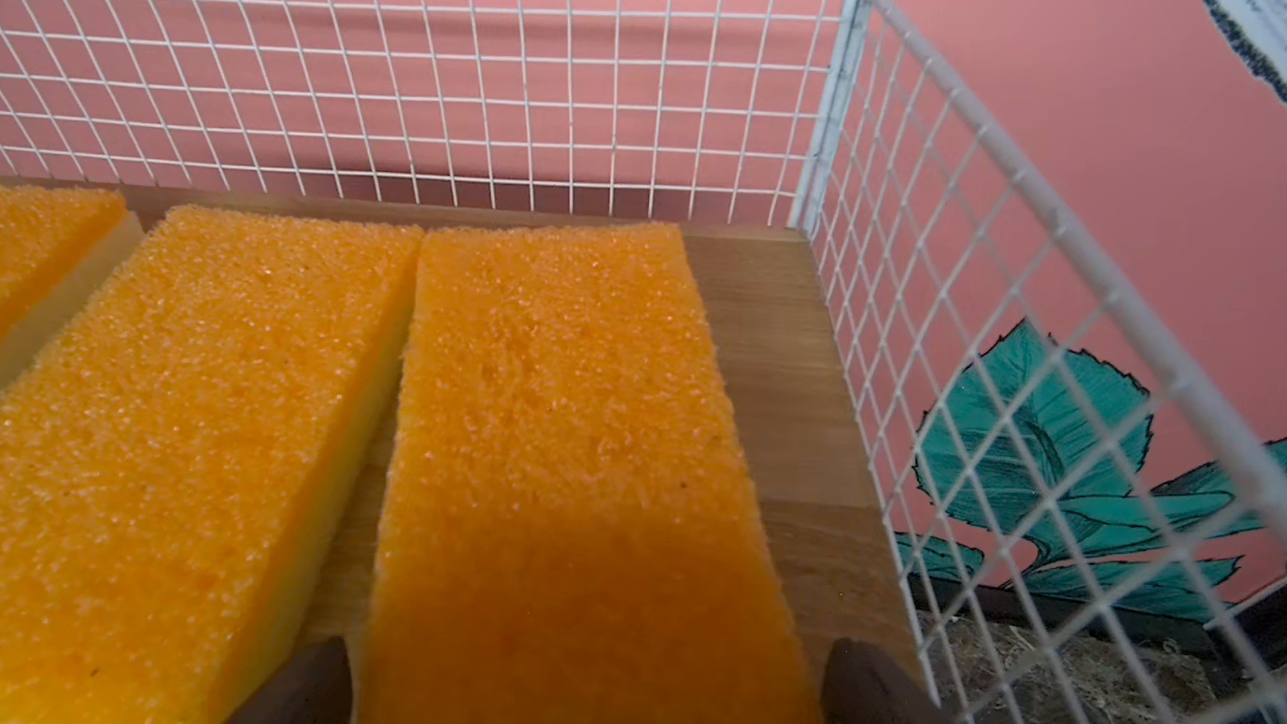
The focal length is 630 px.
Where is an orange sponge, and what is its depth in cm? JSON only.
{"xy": [567, 466], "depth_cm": 11.3}
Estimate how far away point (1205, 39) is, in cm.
28.4
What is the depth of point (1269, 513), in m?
0.060
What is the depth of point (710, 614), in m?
0.098
